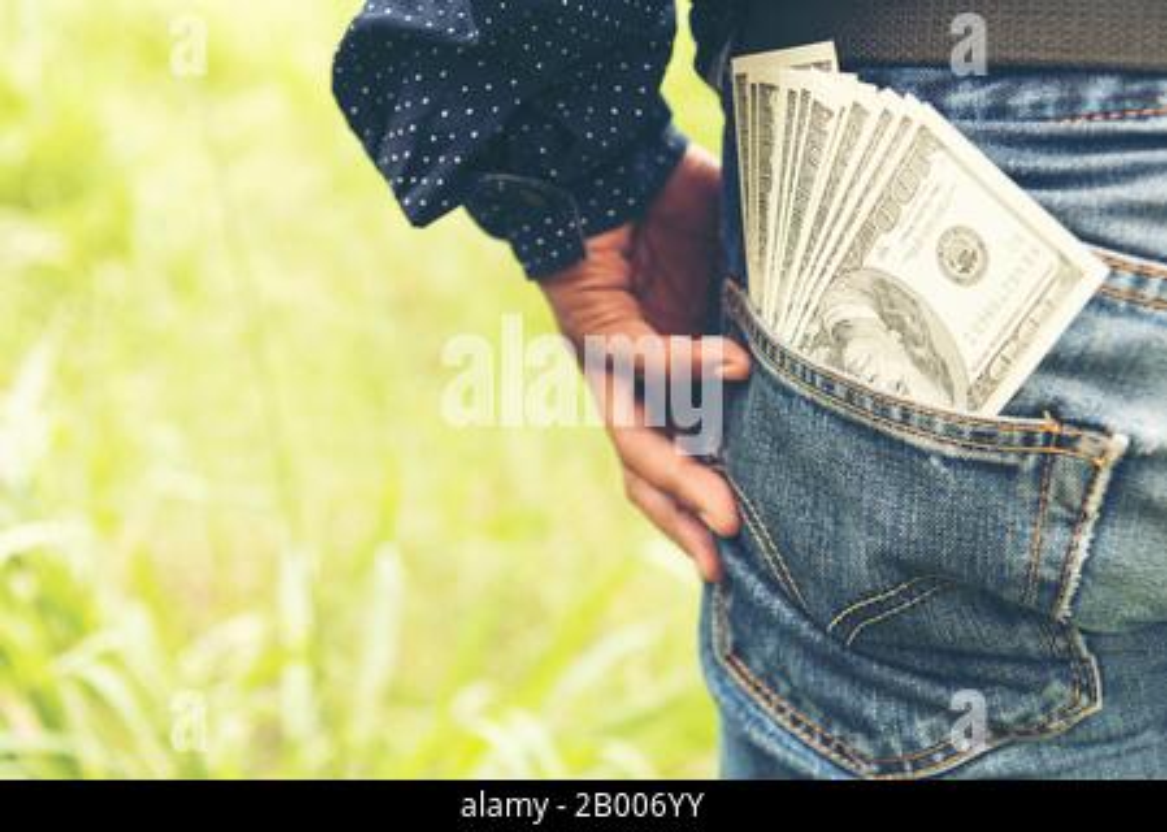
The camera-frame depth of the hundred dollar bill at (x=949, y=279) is 0.549 meters.
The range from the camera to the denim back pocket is 0.563 meters.
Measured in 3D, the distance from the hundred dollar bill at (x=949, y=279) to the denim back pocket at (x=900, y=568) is 0.079 meters.
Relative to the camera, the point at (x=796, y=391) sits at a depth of 0.567 meters.
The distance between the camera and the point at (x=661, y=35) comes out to 0.597 meters.
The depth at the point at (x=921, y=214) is 0.548 meters.
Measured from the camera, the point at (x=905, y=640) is 0.576 meters away.
